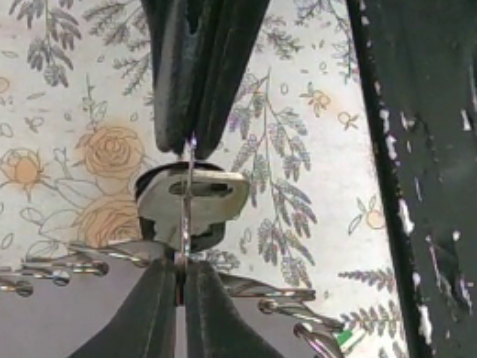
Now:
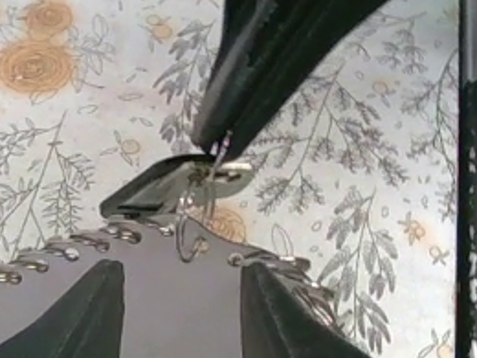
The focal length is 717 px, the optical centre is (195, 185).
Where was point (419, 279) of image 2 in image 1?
[333, 150]
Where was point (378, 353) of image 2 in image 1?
[307, 237]
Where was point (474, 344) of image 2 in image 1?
[401, 202]
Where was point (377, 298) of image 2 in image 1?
[294, 180]
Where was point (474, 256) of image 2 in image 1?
[384, 112]
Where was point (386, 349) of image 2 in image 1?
[314, 231]
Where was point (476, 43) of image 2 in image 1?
out of view
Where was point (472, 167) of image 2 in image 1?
[365, 20]
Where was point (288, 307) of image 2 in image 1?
on the gripper
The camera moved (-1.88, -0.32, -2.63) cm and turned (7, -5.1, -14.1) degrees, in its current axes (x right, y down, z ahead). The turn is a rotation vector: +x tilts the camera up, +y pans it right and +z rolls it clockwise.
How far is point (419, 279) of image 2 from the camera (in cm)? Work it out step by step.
Same point in image 1: (333, 150)
Lens distortion: small
Corrected for the turn = (333, 150) rotated by (-7, 5.1, 14.1) degrees = (394, 281)
Shift in x = 394 - 419 = -25 px
Pixels from centre = 394 - 195 = 199 px
Depth = (focal length · move right - pixels from centre · move ahead) / shift = (717 · (-1.88) - 199 · (-2.63)) / (-25) = (-1347.96 - (-523.37)) / (-25) = -824.59 / (-25) = 33.0 cm
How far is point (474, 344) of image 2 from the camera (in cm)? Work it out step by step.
Same point in image 1: (401, 202)
Lens distortion: small
Corrected for the turn = (401, 202) rotated by (-7, 5.1, 14.1) degrees = (453, 352)
Shift in x = 453 - 474 = -21 px
Pixels from centre = 453 - 195 = 258 px
Depth = (focal length · move right - pixels from centre · move ahead) / shift = (717 · (-1.88) - 258 · (-2.63)) / (-21) = (-1347.96 - (-678.54)) / (-21) = -669.42 / (-21) = 31.9 cm
